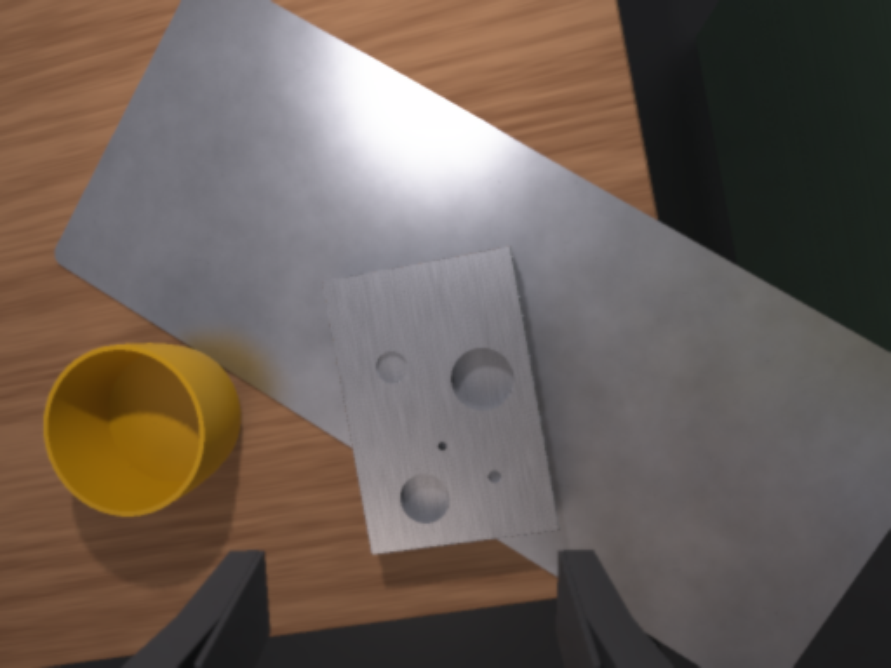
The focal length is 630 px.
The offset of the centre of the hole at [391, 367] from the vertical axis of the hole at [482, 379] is 62 mm.
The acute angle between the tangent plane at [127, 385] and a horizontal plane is 1 degree.
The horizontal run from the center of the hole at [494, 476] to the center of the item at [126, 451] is 247 mm.
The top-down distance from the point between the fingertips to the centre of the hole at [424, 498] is 80 mm.
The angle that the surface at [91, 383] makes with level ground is 86 degrees.
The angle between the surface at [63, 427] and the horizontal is 89 degrees.
